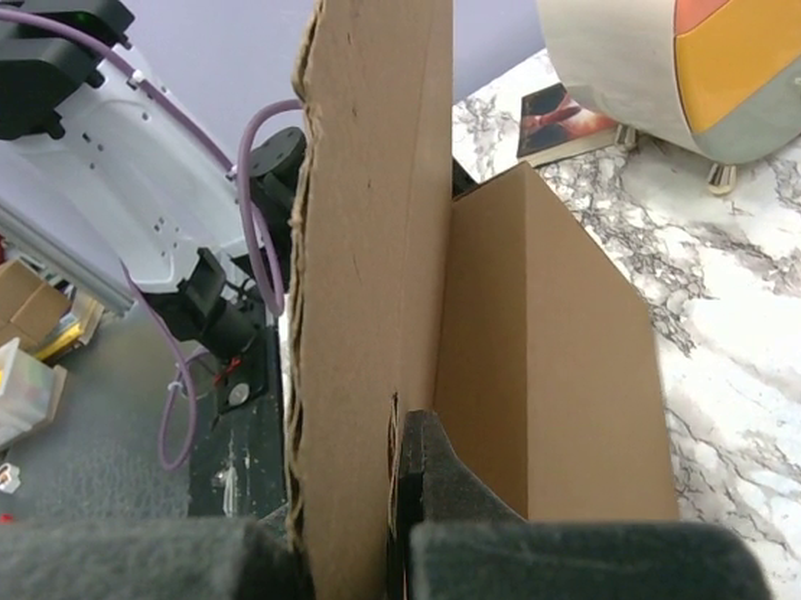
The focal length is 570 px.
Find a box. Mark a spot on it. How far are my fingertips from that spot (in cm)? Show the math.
Where the fingertips would meet: at (405, 418), depth ≈ 14.9 cm
Box: at (13, 303), depth ≈ 86.1 cm
Forward = object depth - fingertip depth = 86.1 - 14.9 = 71.2 cm
Right of the fingertips ≈ -63.3 cm
Down from the fingertips ≈ -8.7 cm
Distance = √(forward² + right² + down²) = √(71.2² + (-63.3)² + (-8.7)²) = 95.7 cm
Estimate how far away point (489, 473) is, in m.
0.233
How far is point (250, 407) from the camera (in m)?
0.650
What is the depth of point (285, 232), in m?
0.499
